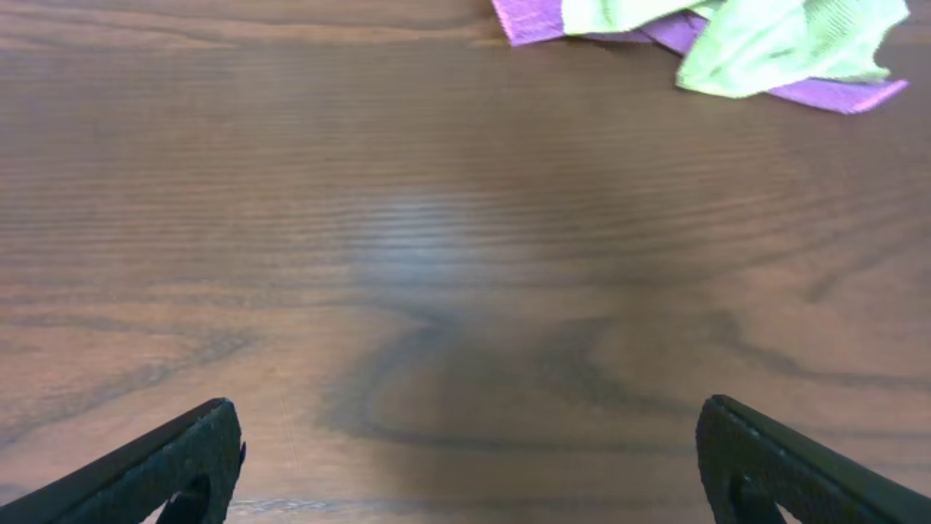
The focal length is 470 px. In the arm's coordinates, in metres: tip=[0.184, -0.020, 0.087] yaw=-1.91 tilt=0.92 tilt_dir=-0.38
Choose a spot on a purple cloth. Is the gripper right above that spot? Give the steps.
Purple cloth: pixel (845, 96)
Going straight down, the gripper lands at: (446, 471)
Offset right in the image ≈ 0.236 m
Offset up in the image ≈ 0.209 m
Image right, in the arm's axes = (cos(yaw), sin(yaw)) = (cos(-1.91), sin(-1.91)) = (-0.333, -0.943)
Image up, in the arm's axes = (-sin(yaw), cos(yaw)) = (0.943, -0.333)
Move = offset right · image right + offset up · image up = 0.236 · (-0.333, -0.943) + 0.209 · (0.943, -0.333) = (0.118, -0.292) m
Goal = tip + move = (0.184, -0.020) + (0.118, -0.292) = (0.302, -0.312) m
Length of the move = √(0.118² + (-0.292)²) = 0.315 m
Lined up (within 0.02 m)? 0.315 ≥ 0.02, so no
